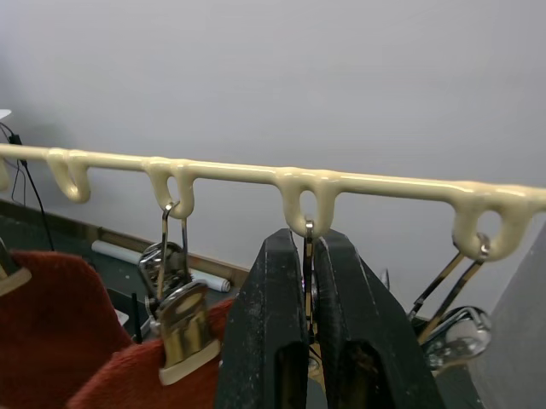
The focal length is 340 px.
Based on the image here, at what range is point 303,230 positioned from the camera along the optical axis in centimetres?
9.3

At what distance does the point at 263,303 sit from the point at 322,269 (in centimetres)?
1.9

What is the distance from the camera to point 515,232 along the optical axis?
0.261ft

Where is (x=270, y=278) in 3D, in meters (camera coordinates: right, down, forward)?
(-0.001, 0.016, 0.073)

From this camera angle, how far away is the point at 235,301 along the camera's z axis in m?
0.070

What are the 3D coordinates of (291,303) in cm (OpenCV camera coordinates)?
(0.4, 2.0, 6.6)

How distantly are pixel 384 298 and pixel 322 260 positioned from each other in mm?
19

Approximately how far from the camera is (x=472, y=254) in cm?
8.5

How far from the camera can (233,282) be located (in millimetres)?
1130

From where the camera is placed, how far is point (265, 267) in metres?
0.076

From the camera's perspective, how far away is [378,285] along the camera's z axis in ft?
0.234

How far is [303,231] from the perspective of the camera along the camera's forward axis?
0.305ft

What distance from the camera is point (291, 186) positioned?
0.090 meters

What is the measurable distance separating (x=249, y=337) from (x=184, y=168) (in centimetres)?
5.6

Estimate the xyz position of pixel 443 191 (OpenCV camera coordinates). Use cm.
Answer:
(4.2, -0.3, 8.1)
